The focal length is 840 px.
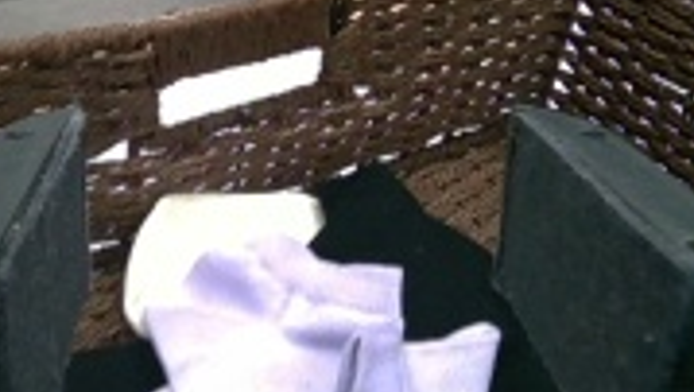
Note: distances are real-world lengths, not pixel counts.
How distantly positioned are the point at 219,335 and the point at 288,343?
0.03 m

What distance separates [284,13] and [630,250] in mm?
266

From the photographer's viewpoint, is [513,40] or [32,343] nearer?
[32,343]

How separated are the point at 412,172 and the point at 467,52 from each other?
6.5cm

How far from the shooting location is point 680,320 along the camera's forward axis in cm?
7.6

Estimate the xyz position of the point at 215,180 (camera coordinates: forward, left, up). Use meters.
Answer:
(0.356, 0.057, 0.007)

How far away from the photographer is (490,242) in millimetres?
400

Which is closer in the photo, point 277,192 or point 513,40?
point 277,192

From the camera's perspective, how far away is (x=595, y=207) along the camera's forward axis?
0.288 ft

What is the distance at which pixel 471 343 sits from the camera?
29.6 centimetres

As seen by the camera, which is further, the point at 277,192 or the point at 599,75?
the point at 599,75

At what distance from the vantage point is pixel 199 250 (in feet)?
1.10

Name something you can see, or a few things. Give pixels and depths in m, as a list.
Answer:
- black cloth [428,242]: 0.334 m
- crumpled lilac cloth [300,390]: 0.290 m
- brown wicker basket [571,25]: 0.436 m

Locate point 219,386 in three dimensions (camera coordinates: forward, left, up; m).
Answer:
(0.280, 0.043, -0.062)

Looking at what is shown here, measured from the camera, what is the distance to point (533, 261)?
10.0 cm

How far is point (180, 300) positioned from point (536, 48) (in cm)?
22.6

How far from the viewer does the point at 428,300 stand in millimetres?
320

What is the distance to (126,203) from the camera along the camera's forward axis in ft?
1.10
